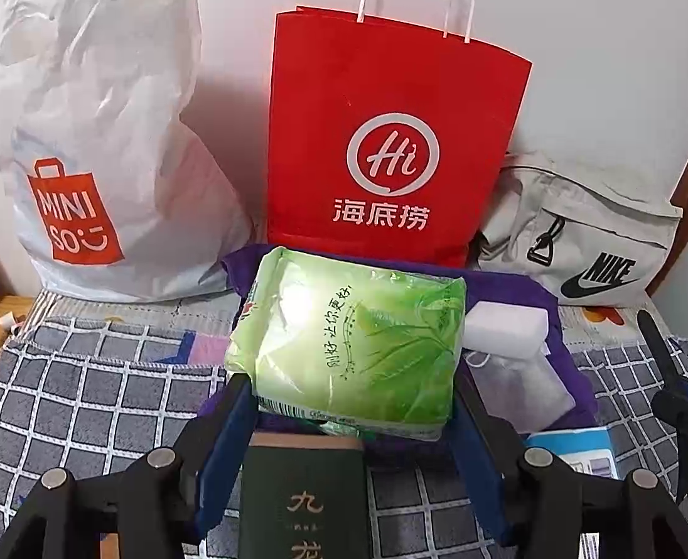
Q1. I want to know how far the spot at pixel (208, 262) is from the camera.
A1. About 35.7 centimeters.

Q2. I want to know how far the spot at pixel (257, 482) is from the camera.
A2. About 20.8 centimeters.

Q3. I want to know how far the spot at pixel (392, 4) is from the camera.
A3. About 33.8 centimeters.

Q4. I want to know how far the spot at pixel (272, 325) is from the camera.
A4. About 12.0 centimeters.

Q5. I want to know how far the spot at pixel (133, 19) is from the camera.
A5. About 17.8 centimeters.

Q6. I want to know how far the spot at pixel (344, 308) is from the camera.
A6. About 12.0 centimeters.

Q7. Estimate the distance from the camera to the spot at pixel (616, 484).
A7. About 6.5 centimeters.

